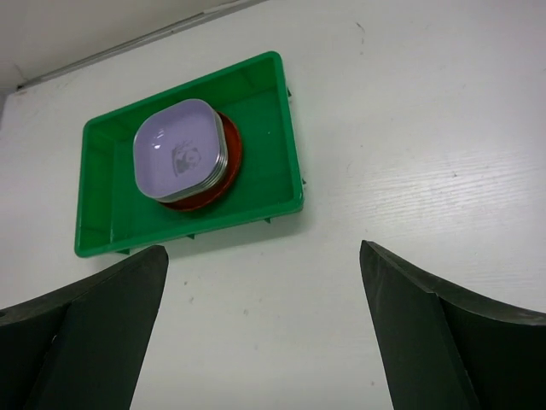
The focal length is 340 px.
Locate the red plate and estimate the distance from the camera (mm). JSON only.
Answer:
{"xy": [229, 169], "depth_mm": 494}

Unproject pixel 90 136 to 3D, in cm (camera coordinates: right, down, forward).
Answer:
(-32.0, -12.3, 58.0)

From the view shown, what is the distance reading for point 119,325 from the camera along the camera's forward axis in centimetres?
10.3

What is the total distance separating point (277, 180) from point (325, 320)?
0.667 ft

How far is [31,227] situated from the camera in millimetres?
651

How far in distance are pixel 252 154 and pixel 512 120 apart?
346mm

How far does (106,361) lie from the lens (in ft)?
0.314

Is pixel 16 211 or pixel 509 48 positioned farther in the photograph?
pixel 16 211

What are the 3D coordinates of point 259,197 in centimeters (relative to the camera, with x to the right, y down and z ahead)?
(-2.2, -1.4, 49.5)

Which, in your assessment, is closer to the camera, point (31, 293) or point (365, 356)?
point (365, 356)

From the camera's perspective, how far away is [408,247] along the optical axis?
16.18 inches

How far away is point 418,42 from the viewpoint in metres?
0.481

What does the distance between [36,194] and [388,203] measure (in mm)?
673

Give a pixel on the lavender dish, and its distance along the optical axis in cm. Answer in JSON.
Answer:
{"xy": [177, 158], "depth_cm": 52.7}

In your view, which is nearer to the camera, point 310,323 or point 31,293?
point 310,323

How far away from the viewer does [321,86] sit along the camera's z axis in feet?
1.689

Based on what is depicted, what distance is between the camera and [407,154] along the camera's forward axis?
0.442 m

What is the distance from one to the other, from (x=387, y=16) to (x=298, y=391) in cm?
54.5

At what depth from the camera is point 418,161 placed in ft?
1.426
